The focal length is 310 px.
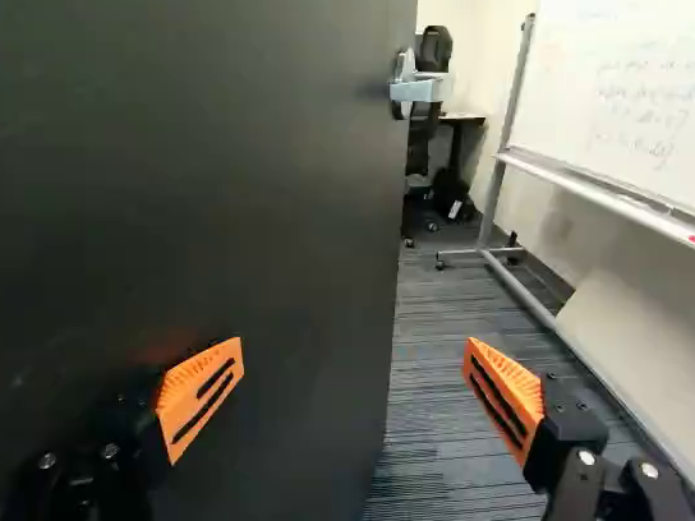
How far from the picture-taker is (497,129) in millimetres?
2223

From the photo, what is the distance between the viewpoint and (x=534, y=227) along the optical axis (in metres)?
1.827

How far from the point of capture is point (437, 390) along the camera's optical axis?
1131 millimetres

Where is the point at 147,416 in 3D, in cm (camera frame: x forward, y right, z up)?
(11.1, -7.7, -6.0)

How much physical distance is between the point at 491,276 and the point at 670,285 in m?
0.889

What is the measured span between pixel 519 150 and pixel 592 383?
1.064 metres

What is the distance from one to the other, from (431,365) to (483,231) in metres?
0.969

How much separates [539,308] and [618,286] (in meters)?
0.307

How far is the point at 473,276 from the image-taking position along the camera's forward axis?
1.819 m

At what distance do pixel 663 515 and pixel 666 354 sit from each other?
1251mm

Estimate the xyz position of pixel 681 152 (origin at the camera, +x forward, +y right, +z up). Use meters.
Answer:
(0.778, 0.853, 0.276)

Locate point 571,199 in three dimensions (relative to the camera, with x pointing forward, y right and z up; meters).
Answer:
(1.525, 1.104, 0.298)

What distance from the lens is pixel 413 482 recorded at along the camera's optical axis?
2.791ft

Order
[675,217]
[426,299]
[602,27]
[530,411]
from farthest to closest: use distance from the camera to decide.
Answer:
[426,299], [602,27], [675,217], [530,411]

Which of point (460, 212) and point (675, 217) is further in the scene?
point (460, 212)

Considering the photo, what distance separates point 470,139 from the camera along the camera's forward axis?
2.639m

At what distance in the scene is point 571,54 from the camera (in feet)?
3.740

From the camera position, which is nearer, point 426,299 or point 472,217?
point 426,299

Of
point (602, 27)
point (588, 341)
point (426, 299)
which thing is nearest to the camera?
point (602, 27)

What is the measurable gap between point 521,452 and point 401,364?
46.94 inches

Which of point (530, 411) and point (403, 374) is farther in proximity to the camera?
point (403, 374)

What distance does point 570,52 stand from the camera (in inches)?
45.11

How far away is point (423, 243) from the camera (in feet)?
7.341
